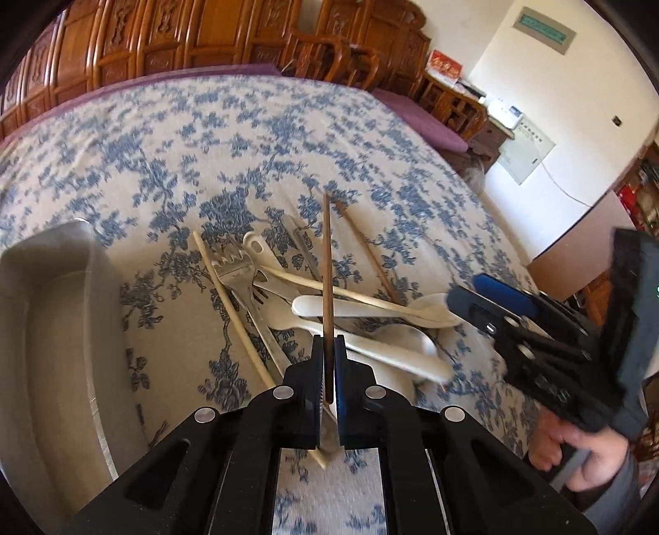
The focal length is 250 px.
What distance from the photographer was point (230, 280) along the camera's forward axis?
168 mm

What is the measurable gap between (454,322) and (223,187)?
24.6 cm

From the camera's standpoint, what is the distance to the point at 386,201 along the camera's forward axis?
0.929 ft

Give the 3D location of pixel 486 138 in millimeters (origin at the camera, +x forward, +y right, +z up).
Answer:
(1136, 950, 860)

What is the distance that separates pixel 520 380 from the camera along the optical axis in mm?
92

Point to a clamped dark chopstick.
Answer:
(326,264)

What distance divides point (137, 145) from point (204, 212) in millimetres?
172

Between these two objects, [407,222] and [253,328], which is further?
[407,222]

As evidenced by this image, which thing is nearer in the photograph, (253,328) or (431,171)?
(253,328)

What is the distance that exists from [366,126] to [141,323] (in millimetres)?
450

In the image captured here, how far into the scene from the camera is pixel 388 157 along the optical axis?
1.152ft

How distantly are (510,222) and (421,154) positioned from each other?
1.487m

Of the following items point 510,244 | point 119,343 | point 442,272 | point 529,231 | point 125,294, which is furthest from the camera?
point 529,231

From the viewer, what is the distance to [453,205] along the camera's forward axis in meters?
0.343

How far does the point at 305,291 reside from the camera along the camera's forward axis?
18.2 centimetres

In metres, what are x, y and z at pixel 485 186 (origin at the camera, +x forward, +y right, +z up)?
(1.495, 1.134, 0.679)

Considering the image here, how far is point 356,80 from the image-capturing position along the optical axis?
67.6 centimetres

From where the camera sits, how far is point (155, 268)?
0.158 m
